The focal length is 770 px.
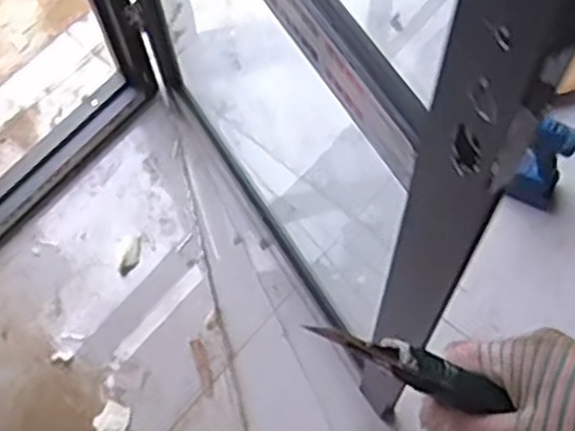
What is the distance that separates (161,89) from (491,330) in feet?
2.829

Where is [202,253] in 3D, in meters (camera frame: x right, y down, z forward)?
(-0.171, 0.077, 1.553)

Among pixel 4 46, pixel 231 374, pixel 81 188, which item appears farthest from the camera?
pixel 4 46

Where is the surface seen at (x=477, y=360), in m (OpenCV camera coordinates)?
(0.108, 0.082, 0.433)

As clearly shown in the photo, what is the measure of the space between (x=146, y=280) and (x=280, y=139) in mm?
451

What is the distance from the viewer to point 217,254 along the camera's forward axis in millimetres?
1541

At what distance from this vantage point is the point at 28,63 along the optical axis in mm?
1744

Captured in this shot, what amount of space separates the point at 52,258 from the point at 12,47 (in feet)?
1.760

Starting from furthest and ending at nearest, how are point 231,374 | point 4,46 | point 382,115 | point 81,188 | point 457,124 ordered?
point 4,46, point 81,188, point 231,374, point 382,115, point 457,124

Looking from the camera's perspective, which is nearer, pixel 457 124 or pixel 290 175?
pixel 457 124

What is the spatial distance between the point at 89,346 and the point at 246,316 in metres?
0.302

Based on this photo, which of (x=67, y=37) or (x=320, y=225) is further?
(x=67, y=37)

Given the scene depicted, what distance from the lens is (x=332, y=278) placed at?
1506 mm

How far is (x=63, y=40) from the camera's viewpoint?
1.766 m

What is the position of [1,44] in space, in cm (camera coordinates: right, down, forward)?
(-64.9, -38.8, 177.0)

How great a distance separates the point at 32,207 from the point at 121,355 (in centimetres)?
36.8

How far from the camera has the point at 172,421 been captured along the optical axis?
1403mm

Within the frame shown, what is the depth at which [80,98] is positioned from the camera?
1699 mm

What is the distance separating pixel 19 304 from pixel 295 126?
69.6 cm

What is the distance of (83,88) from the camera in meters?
1.703

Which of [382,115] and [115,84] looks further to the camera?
[115,84]

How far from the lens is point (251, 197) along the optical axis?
1489mm

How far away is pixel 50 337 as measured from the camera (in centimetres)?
148.4
